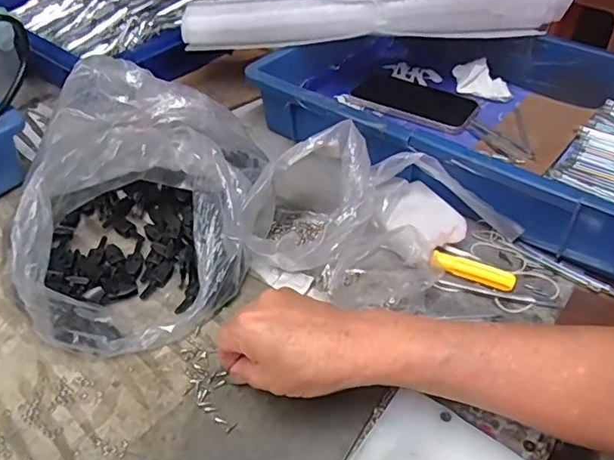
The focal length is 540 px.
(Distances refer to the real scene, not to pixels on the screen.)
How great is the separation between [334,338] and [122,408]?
16.2 cm

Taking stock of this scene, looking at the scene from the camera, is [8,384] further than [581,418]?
Yes

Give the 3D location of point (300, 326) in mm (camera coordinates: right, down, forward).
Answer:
(-4, 59, 332)

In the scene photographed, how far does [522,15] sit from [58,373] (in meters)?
0.57

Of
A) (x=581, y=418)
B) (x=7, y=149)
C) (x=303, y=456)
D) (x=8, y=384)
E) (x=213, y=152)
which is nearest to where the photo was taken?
(x=581, y=418)

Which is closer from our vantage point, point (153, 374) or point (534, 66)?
point (153, 374)

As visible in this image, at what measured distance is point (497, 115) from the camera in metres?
0.63

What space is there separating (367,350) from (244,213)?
161 mm

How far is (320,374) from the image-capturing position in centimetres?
32.2

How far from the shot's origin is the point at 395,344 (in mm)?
317

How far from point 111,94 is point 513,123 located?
423 millimetres

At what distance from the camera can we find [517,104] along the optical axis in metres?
0.64

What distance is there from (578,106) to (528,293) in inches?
11.89

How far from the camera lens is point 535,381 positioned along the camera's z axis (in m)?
0.30

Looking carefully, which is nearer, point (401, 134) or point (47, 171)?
point (47, 171)

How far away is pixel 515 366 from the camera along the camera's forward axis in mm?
305

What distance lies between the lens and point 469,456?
1.100 feet

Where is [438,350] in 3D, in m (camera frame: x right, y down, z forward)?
(0.076, 0.070, 0.314)

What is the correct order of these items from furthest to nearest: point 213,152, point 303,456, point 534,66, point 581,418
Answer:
point 534,66 > point 213,152 > point 303,456 > point 581,418

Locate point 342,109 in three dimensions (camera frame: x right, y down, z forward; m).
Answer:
(0.033, -0.115, 0.512)

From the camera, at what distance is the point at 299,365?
32.2 cm

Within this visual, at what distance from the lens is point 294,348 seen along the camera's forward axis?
1.057 feet
